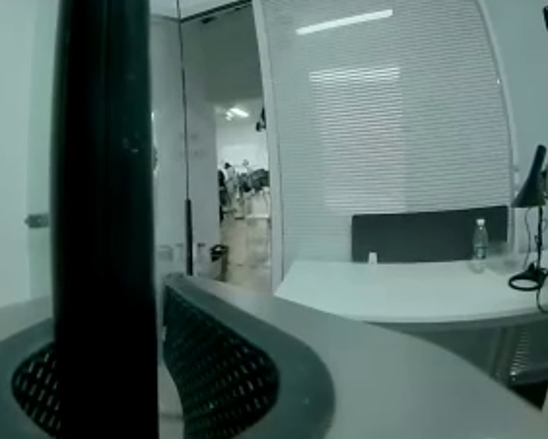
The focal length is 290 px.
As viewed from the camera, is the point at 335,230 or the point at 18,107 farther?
the point at 335,230

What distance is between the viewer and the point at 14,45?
36.10 inches

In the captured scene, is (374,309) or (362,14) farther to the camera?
(362,14)

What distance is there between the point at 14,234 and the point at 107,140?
1607 mm

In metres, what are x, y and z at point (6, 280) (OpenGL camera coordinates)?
(-1.243, -0.405, -1.093)

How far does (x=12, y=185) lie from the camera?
1.064 metres

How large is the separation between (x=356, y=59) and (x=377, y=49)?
0.124 meters

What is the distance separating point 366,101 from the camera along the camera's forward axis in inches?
59.72

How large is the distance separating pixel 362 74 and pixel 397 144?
39.6cm

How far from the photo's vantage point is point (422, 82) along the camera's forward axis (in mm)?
1442

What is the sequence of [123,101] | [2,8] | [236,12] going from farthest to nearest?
[236,12] → [2,8] → [123,101]

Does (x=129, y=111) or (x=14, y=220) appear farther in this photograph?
(x=14, y=220)

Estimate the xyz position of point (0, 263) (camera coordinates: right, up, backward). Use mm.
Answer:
(-1253, -313, -1053)

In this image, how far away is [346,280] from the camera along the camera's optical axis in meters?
1.407

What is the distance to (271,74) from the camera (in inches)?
62.06

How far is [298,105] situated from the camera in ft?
5.221

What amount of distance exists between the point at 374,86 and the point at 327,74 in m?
0.250

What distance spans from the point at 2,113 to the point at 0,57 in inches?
12.24

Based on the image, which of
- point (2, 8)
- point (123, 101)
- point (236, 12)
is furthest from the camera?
point (236, 12)

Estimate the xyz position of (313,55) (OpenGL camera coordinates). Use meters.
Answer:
(0.269, 0.866, -1.515)

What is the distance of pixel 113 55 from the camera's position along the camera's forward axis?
0.161 ft

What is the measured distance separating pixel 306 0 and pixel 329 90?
545 millimetres

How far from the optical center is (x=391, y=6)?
1373 mm
